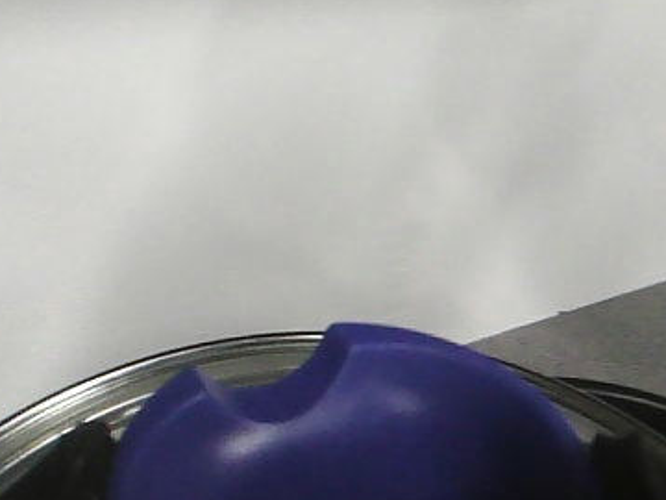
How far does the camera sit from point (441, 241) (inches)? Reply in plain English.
The z-distance from the camera to point (441, 241) is 21in.
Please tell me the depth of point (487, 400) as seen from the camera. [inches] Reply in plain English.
Relative to the camera, point (487, 400) sits at a depth of 5in.
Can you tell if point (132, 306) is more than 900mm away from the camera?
no
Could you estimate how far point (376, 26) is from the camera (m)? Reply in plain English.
Along the camera's viewing axis, point (376, 26) is 0.44m out.
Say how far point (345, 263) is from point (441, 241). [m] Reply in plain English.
The Euclidean distance from point (345, 263) to point (441, 241) measures 0.07m.
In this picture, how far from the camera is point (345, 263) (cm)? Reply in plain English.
From the viewpoint of this photo, point (345, 263) is 50cm away.
